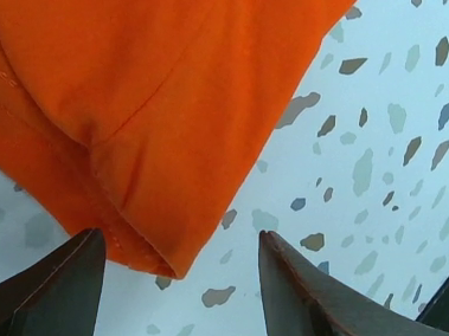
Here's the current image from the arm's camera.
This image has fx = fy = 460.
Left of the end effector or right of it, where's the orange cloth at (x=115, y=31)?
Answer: left
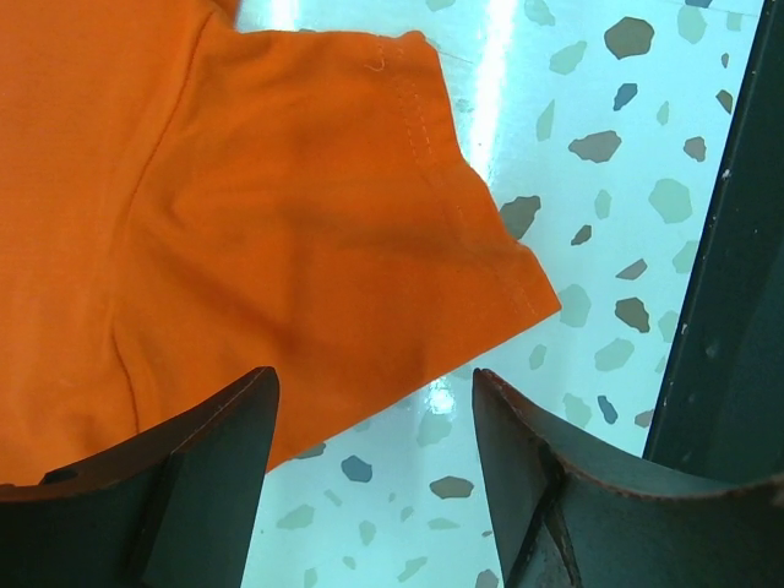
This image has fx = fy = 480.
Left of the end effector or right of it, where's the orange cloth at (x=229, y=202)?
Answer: left
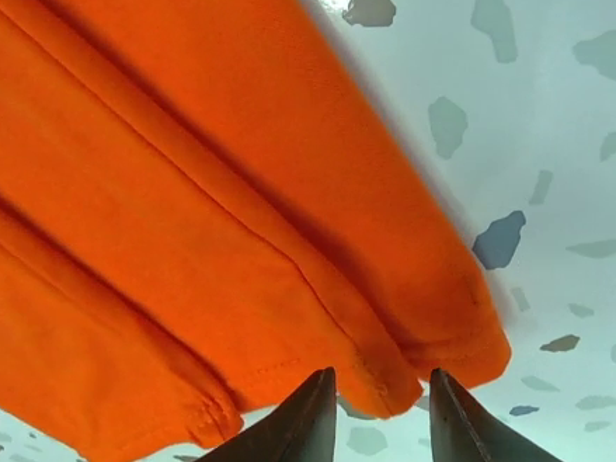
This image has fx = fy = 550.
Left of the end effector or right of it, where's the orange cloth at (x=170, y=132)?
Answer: left
